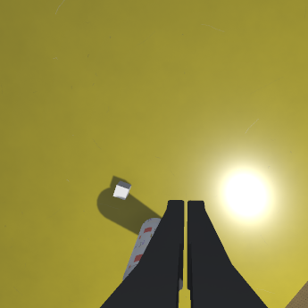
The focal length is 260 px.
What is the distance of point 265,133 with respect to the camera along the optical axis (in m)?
0.40

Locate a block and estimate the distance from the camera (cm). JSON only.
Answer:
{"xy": [121, 190], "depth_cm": 43.7}

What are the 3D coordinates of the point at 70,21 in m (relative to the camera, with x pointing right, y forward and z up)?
(-0.119, 0.406, 0.195)

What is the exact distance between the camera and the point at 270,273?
45.8cm

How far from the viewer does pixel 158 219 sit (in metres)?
0.45

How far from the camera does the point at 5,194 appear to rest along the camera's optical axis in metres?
0.49

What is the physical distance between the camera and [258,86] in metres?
0.39

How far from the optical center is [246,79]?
38.6cm

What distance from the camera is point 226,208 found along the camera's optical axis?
0.44 metres

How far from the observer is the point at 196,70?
39.4cm

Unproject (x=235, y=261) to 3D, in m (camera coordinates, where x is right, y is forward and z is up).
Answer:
(0.152, 0.462, -0.201)
